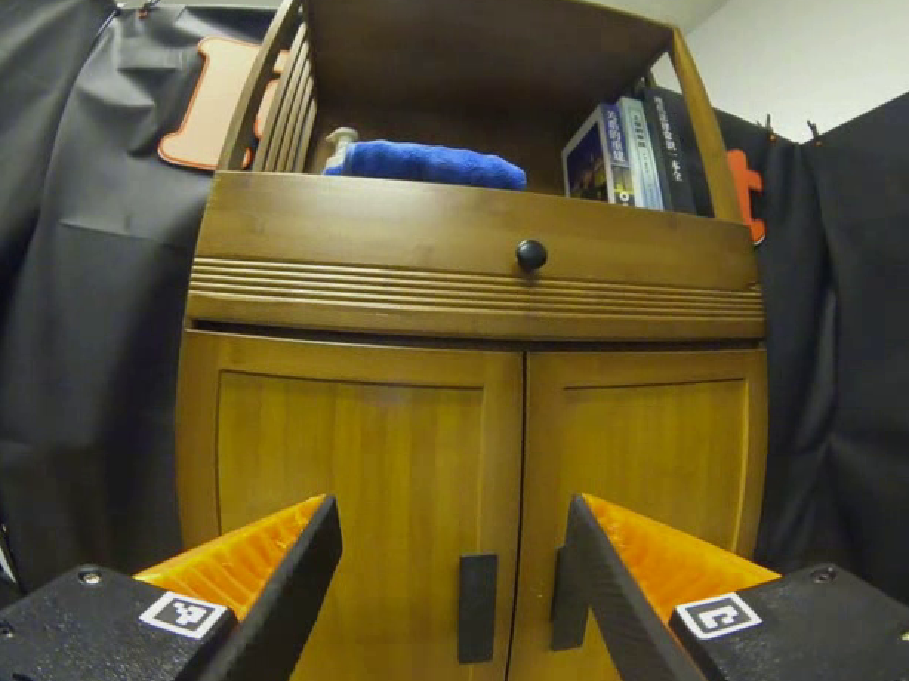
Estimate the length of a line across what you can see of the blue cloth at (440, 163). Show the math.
Real span ≈ 16.5 cm
Edges: (346, 156), (524, 171)
Span in the image = √((524 - 346)² + (171 - 156)²) = 179 px
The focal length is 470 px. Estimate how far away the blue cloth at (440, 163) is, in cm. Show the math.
Depth = focal length · real span / span in the image = 470 · 16.5 / 179 = 43.3 cm
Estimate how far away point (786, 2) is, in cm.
138.0
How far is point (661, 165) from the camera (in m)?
0.563
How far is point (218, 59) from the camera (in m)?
0.713
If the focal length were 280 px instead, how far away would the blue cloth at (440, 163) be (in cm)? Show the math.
Depth = focal length · real span / span in the image = 280 · 16.5 / 179 = 25.8 cm
